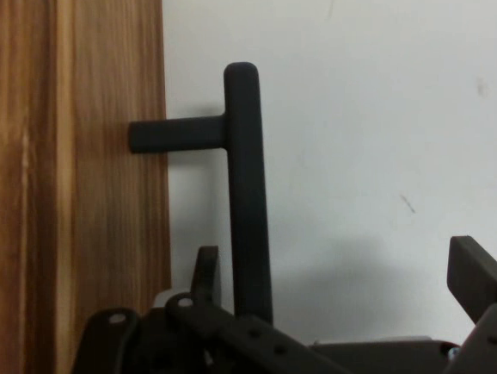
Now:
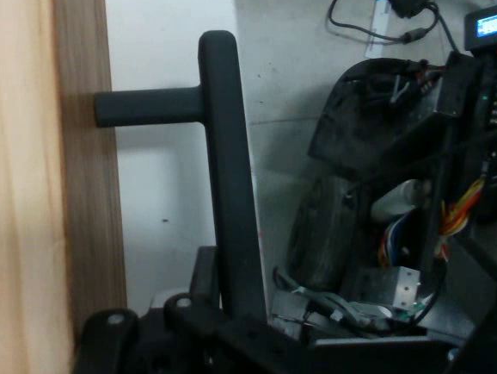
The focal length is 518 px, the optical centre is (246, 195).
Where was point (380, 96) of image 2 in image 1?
out of view
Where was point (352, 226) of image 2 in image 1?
out of view
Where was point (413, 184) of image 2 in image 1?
out of view
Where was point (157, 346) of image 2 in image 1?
moved
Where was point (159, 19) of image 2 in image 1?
out of view
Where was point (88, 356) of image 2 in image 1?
on the gripper
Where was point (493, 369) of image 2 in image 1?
on the gripper
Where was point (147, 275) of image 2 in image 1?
out of view
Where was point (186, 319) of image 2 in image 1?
on the gripper
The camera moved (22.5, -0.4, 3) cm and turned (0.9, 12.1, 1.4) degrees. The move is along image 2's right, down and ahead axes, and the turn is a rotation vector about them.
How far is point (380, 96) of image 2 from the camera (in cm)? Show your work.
Same point in image 1: out of view, so can't triangulate
Depth by eye ≈ 68.2 cm
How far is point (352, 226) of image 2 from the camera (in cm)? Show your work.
Same point in image 1: out of view, so can't triangulate
Depth by eye ≈ 67.0 cm
